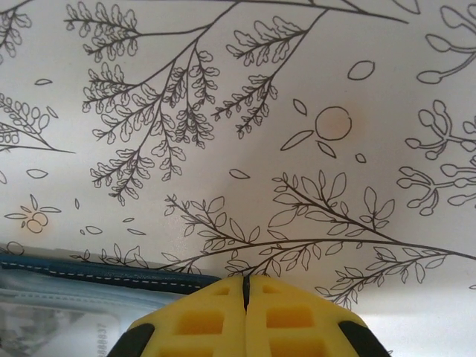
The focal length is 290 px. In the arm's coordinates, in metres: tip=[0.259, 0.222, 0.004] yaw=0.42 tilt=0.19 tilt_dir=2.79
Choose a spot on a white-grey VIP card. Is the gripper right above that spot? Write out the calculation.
White-grey VIP card: pixel (33, 331)
Where the gripper would land: (243, 288)
Error right in the picture ≈ -0.077 m
Error up in the picture ≈ -0.023 m
Picture right, in the arm's axes = (cos(yaw), sin(yaw)) = (cos(0.42), sin(0.42)) = (0.913, 0.408)
Picture up, in the arm's axes = (-sin(yaw), cos(yaw)) = (-0.408, 0.913)
Move = error right × picture right + error up × picture up = -0.077 × (0.913, 0.408) + (-0.023) × (-0.408, 0.913) = (-0.061, -0.052) m
Goal = tip + move = (0.259, 0.222) + (-0.061, -0.052) = (0.198, 0.170) m
Distance to move = √((-0.061)² + (-0.052)²) = 0.080 m
Lined up (within 0.02 m)? 0.080 ≥ 0.02, so no
